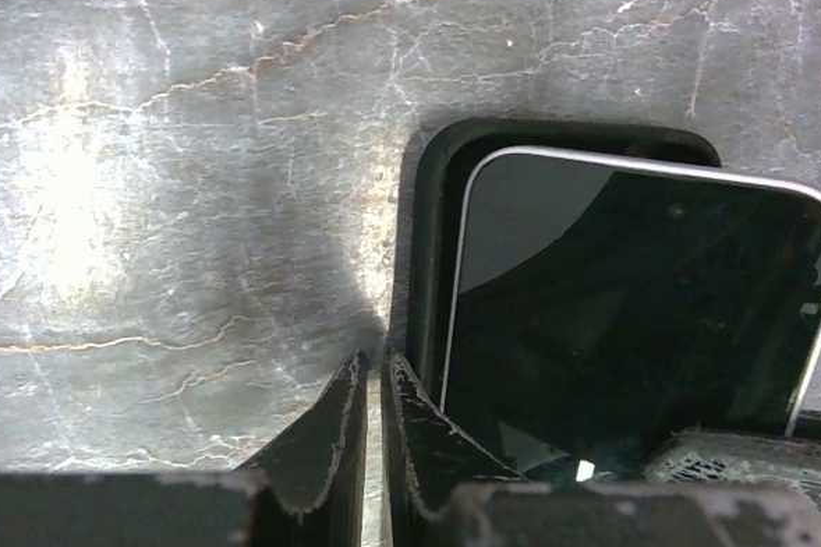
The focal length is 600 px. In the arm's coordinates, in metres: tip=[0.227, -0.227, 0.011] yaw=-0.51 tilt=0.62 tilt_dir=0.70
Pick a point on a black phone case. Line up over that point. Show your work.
Black phone case: at (469, 138)
Where the gripper would land: (371, 362)
Gap right in the picture ≈ 0.021 m
Gap up in the picture ≈ 0.055 m
Picture right, in the arm's axes = (cos(yaw), sin(yaw)) = (cos(-0.51), sin(-0.51)) = (0.873, -0.488)
Picture up, in the arm's axes = (-sin(yaw), cos(yaw)) = (0.488, 0.873)
Move = gap right × picture right + gap up × picture up = 0.021 × (0.873, -0.488) + 0.055 × (0.488, 0.873) = (0.045, 0.038) m
Target = tip + move = (0.227, -0.227) + (0.045, 0.038) = (0.272, -0.189) m
Length of the move = √(0.045² + 0.038²) = 0.059 m
Lined up before moving (within 0.02 m)? 0.059 ≥ 0.02, so no
